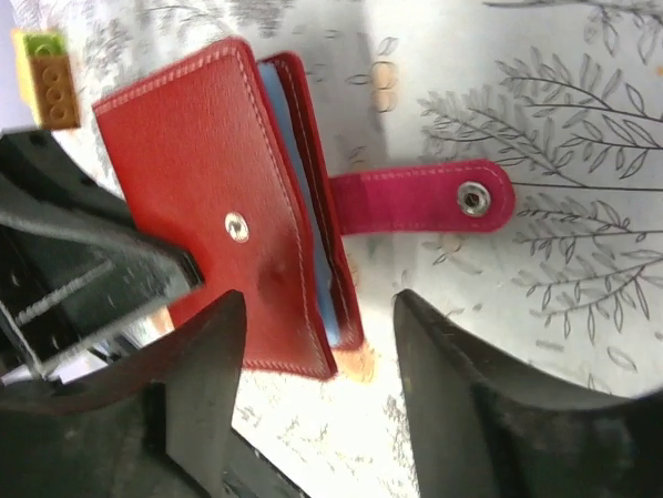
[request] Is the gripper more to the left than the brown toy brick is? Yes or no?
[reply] no
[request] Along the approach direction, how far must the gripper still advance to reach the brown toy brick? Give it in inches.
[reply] 11.5
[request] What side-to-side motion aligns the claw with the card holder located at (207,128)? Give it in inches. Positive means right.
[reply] -1.3
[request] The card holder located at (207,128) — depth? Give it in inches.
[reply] 5.5
